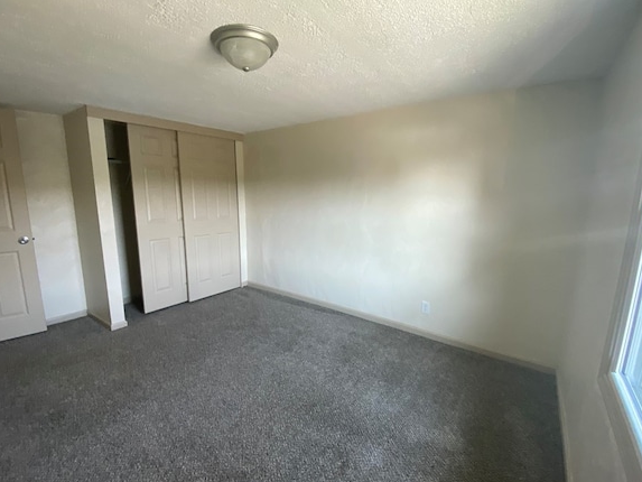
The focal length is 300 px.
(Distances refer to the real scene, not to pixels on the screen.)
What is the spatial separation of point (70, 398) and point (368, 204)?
2.83 m

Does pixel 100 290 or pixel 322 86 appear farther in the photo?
pixel 100 290

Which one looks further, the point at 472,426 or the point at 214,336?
the point at 214,336

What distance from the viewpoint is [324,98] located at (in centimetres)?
249

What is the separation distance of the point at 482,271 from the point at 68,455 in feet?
9.81

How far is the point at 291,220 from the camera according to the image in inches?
147

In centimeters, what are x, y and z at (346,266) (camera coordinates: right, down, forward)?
(28, 28, 338)

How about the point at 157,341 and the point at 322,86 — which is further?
the point at 157,341

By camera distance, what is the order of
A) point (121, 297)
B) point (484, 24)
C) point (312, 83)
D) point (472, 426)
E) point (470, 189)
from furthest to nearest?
point (121, 297)
point (470, 189)
point (312, 83)
point (472, 426)
point (484, 24)

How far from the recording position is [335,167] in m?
3.30

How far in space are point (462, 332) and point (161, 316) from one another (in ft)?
10.0

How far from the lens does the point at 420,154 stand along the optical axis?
2.76m

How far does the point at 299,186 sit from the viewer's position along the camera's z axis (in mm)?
3600

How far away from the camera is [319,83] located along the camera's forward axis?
84.3 inches

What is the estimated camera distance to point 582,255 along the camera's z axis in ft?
7.01

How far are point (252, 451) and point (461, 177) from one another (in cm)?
246

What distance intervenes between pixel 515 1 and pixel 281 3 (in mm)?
923

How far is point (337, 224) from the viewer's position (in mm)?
3374

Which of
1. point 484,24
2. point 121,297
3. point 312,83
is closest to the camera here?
point 484,24

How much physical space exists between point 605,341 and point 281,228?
3.11 metres

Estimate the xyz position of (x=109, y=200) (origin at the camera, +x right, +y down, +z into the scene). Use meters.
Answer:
(-2.01, -0.39, 2.81)

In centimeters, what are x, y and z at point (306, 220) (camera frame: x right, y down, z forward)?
(-18, -24, 361)

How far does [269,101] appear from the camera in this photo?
100 inches
